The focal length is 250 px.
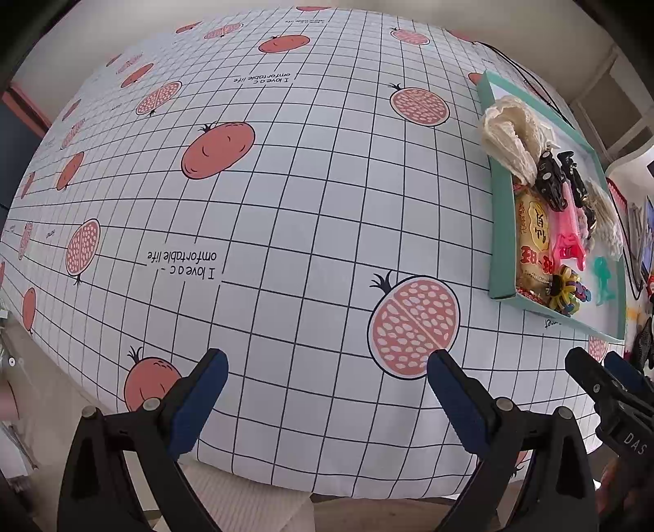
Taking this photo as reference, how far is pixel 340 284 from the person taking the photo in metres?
0.16

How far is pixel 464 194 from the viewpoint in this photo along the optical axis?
0.18 m

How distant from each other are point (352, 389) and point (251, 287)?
0.307 ft

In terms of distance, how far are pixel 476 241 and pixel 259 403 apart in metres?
0.20

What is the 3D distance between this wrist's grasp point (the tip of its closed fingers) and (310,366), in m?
0.03

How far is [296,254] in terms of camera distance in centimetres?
16.6

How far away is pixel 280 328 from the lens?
0.515 ft

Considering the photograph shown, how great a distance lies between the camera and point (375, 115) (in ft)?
0.63

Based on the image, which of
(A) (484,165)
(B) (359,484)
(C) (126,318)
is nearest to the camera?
(B) (359,484)

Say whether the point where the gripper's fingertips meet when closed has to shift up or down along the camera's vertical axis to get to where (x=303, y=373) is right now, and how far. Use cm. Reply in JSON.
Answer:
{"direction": "down", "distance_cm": 2.3}

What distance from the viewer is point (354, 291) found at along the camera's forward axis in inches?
6.36

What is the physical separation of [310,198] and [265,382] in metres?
0.13

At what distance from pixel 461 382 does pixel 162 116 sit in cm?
35.5

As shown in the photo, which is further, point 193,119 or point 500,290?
point 193,119

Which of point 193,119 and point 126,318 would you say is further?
point 193,119

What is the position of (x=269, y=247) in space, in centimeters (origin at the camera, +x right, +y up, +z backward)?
(-3.9, 2.3, -16.7)

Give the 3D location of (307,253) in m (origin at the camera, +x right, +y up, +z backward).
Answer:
(-0.013, 0.019, -0.166)

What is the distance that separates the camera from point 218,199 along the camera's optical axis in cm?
17.4

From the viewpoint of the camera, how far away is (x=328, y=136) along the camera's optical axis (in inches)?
7.31

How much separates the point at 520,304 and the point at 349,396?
0.466 ft

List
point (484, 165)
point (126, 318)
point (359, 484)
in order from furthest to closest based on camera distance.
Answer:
point (484, 165), point (126, 318), point (359, 484)

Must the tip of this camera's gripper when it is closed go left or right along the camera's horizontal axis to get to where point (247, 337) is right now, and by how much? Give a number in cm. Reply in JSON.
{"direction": "left", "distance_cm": 5.1}

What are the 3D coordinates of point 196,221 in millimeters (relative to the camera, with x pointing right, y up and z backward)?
(-100, 46, -171)

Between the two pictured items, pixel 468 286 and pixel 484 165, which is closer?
pixel 468 286

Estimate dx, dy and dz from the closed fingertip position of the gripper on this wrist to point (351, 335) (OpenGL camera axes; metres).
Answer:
(0.016, 0.001, -0.026)

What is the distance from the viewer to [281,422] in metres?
0.14

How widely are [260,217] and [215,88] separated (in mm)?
197
